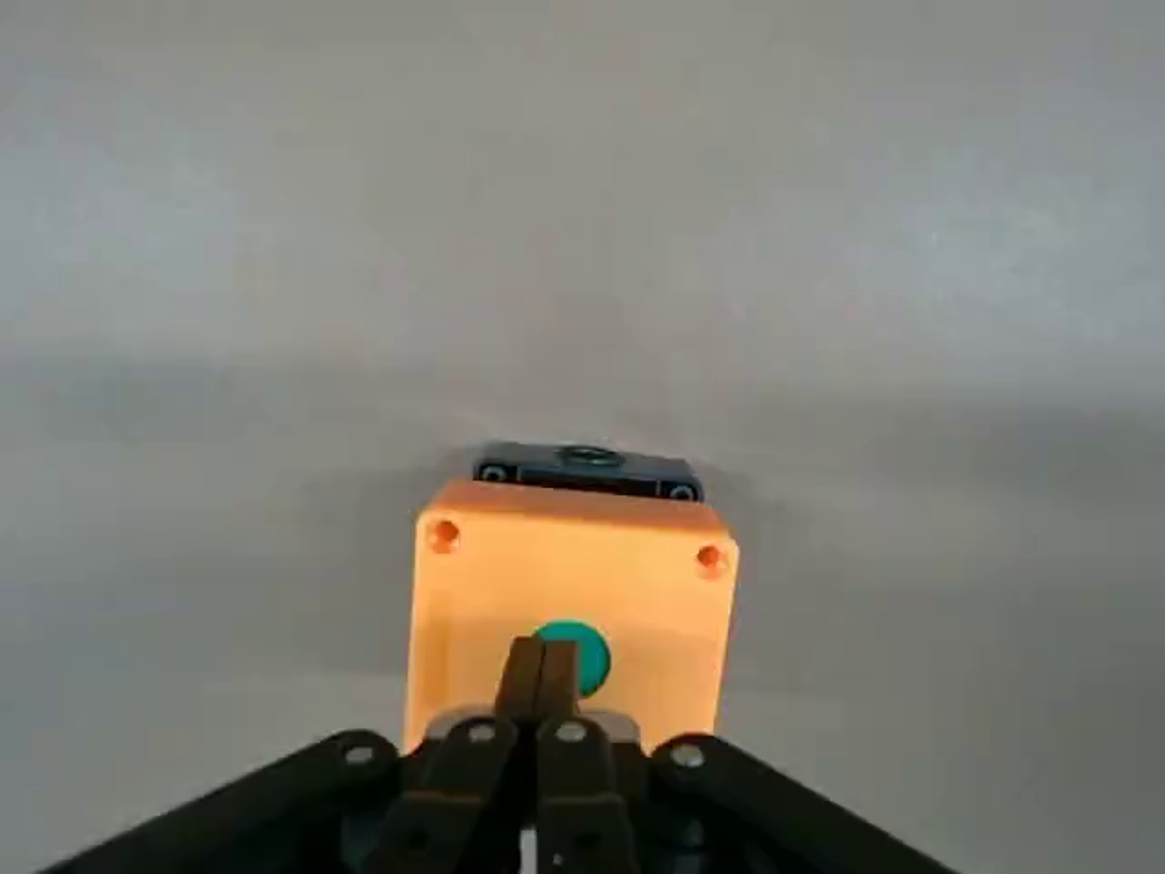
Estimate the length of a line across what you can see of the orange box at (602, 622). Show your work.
Real size ≈ 7.6 cm
Edges: (411, 612), (727, 630)
Apparent size = √((727 - 411)² + (630 - 612)²) = 317 px
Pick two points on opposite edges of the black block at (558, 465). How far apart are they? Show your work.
Real size ≈ 6.7 cm
Edges: (480, 458), (699, 479)
Apparent size = √((699 - 480)² + (479 - 458)²) = 220 px
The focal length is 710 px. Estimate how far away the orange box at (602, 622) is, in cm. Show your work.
Depth = focal length × real size / apparent size = 710 × 7.6 / 317 = 17.0 cm
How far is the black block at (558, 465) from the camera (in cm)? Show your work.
Depth = focal length × real size / apparent size = 710 × 6.7 / 220 = 21.6 cm
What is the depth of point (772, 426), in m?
0.24
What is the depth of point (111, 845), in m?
0.09
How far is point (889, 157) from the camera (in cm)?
22.7
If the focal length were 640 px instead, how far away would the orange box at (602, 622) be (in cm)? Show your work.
Depth = focal length × real size / apparent size = 640 × 7.6 / 317 = 15.3 cm
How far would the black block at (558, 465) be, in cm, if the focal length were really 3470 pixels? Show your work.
Depth = focal length × real size / apparent size = 3470 × 6.7 / 220 = 105.7 cm
